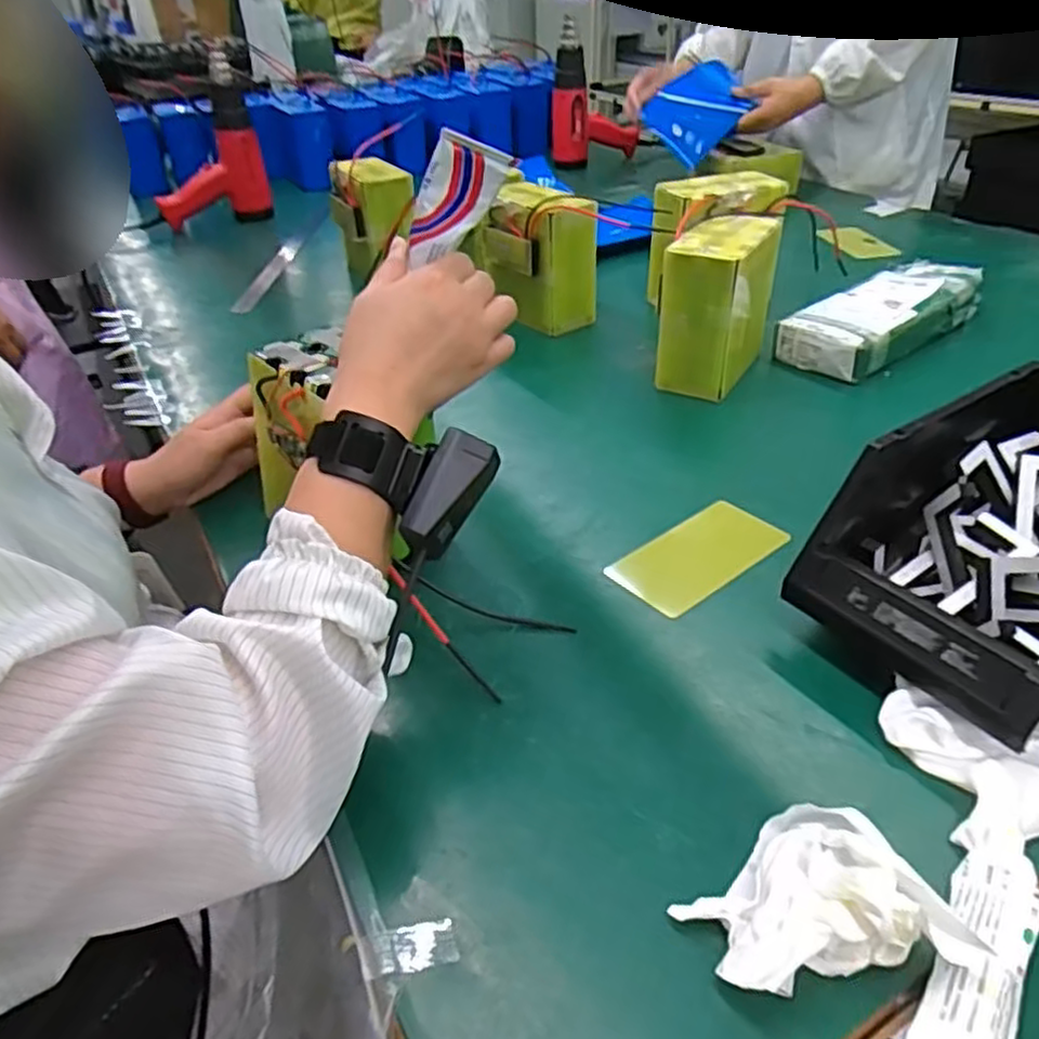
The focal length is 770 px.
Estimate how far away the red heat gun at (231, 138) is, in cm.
136.2
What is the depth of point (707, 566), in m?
0.589
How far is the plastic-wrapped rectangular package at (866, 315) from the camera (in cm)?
87.4
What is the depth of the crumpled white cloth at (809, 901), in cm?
34.2
